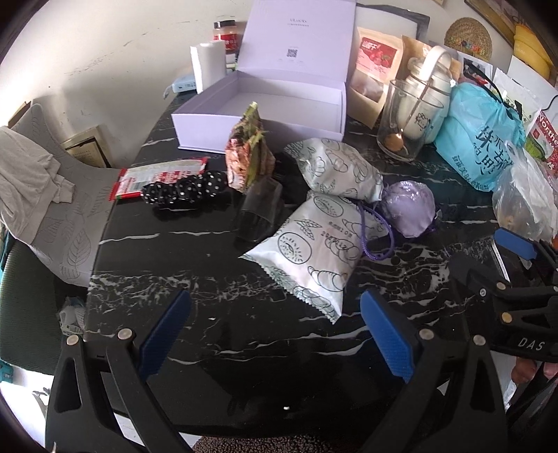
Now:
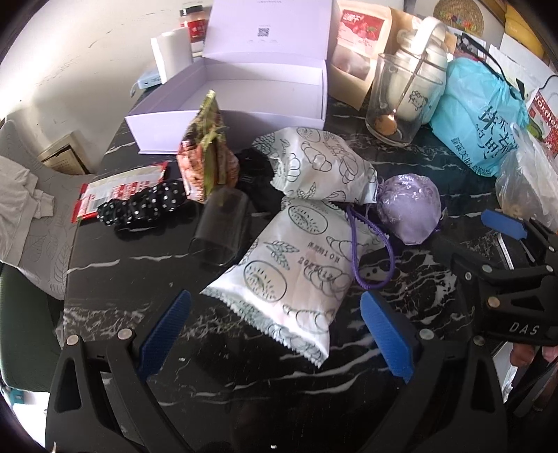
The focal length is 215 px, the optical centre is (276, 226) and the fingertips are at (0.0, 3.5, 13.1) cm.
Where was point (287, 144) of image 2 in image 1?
[313, 150]
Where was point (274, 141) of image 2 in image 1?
[302, 148]
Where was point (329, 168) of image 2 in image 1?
[345, 169]
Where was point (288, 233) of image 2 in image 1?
[313, 214]
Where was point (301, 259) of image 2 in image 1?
[323, 233]
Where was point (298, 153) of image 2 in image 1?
[323, 156]
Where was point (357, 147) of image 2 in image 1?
[368, 159]
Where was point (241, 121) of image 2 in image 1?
[276, 129]
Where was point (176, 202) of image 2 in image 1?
[219, 189]
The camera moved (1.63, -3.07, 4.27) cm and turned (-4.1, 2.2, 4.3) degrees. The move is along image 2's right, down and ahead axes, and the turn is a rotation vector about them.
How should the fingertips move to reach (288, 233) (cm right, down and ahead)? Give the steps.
In image 1: (313, 214)
Lens distortion: small
Without the rotation = (313, 214) rotated by (4.1, -2.2, -4.3) degrees = (303, 196)
Disparity in y = 196 - 233 = -37 px
Pixels from centre = 196 - 226 = -30 px
Depth = (focal length * move down - pixels from centre * move ahead) / disparity = (215 * (-3.07) - (-30) * 4.27) / (-37) = (-660.05 - (-128.1)) / (-37) = -531.95 / (-37) = 14.4 cm
Right of the camera = (x - centre x) * depth / focal length = (288 - 276) * 14.4 / 215 = 0.8 cm
Down from the camera = (y - centre y) * depth / focal length = (233 - 226) * 14.4 / 215 = 0.5 cm
Offset = (right, down, depth) - fingertips = (0.8, 0.5, 14.4) - (0.0, 3.5, 13.1) = (0.8, -3.0, 1.3) cm
Between the fingers? no
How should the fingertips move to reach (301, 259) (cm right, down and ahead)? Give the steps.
In image 1: (323, 233)
Lens distortion: small
Without the rotation = (323, 233) rotated by (4.1, -2.2, -4.3) degrees = (314, 214)
Disparity in y = 214 - 259 = -45 px
Pixels from centre = 214 - 226 = -12 px
Depth = (focal length * move down - pixels from centre * move ahead) / disparity = (215 * (-3.07) - (-12) * 4.27) / (-45) = (-660.05 - (-51.24)) / (-45) = -608.81 / (-45) = 13.5 cm
Right of the camera = (x - centre x) * depth / focal length = (301 - 276) * 13.5 / 215 = 1.6 cm
Down from the camera = (y - centre y) * depth / focal length = (259 - 226) * 13.5 / 215 = 2.1 cm
Offset = (right, down, depth) - fingertips = (1.6, 2.1, 13.5) - (0.0, 3.5, 13.1) = (1.6, -1.4, 0.4) cm
Between the fingers? maybe
